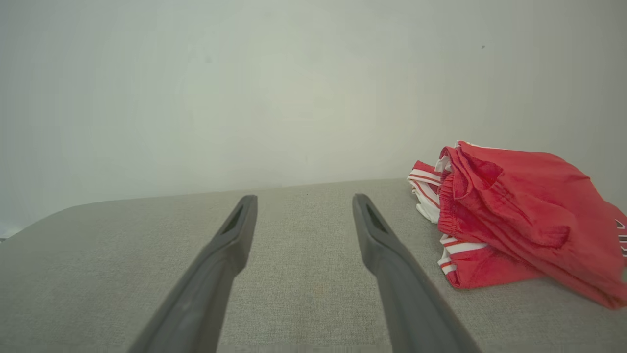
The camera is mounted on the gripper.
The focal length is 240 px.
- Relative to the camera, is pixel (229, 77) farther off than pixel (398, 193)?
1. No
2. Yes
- 2.
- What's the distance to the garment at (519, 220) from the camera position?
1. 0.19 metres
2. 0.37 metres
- 1.
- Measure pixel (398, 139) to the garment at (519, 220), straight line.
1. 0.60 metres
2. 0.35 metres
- 2.
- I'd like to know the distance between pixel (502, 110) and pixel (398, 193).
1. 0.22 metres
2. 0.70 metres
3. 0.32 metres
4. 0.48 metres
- 3.
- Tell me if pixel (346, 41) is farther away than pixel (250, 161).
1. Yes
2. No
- 2.
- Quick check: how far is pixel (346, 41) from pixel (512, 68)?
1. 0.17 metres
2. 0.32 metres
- 2.
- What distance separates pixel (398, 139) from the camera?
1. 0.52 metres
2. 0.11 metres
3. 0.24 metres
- 1.
